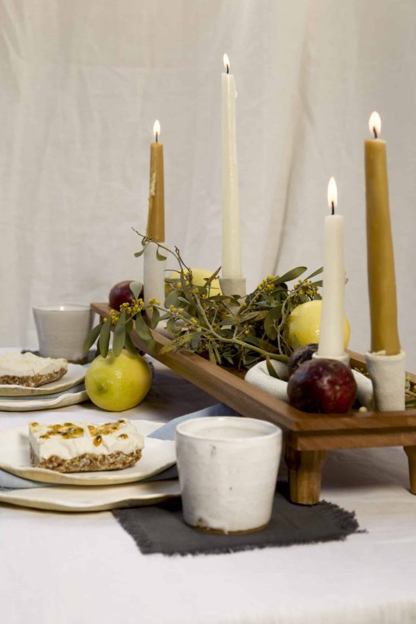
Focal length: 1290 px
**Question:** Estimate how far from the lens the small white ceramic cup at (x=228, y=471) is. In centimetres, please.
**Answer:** Looks like 94.3 centimetres.

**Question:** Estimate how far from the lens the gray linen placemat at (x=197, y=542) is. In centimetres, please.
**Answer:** Looks like 94.4 centimetres.

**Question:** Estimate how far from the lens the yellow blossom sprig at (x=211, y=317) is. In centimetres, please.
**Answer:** Looks like 131.8 centimetres.

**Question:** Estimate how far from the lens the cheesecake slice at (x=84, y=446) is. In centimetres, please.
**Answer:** Looks like 104.2 centimetres.

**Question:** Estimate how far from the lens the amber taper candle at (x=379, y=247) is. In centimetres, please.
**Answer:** Looks like 104.4 centimetres.

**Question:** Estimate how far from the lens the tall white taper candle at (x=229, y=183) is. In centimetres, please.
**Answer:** Looks like 131.2 centimetres.

